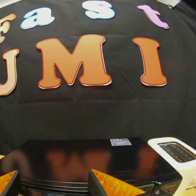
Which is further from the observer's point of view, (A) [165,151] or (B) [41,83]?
(B) [41,83]

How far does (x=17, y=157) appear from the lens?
0.590 feet

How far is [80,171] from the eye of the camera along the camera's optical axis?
0.159 m

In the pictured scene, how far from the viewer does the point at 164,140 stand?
1.188ft

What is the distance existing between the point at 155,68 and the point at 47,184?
682 millimetres

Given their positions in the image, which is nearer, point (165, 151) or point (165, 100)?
point (165, 151)

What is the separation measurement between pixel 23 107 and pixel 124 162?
22.88 inches

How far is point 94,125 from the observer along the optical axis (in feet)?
1.955

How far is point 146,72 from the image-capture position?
614mm

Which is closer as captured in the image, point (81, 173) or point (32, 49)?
point (81, 173)

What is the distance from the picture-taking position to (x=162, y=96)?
61.8 centimetres

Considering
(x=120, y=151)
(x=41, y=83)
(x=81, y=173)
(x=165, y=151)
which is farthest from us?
(x=41, y=83)

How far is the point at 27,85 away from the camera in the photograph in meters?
0.589

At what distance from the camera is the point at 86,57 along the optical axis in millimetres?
599

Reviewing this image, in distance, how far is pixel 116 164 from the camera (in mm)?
183

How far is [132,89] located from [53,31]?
511 mm

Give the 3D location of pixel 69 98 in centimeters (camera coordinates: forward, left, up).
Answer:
(59.4, 13.0, -0.4)

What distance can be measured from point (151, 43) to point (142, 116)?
44.3 cm

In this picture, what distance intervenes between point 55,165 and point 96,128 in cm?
43.3

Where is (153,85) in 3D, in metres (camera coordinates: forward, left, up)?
(0.615, -0.281, 0.081)

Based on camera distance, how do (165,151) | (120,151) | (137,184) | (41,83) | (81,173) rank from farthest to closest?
(41,83)
(165,151)
(120,151)
(81,173)
(137,184)

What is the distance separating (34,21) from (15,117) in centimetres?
66.8

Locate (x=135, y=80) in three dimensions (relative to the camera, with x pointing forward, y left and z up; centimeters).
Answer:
(61.0, -18.0, 9.7)
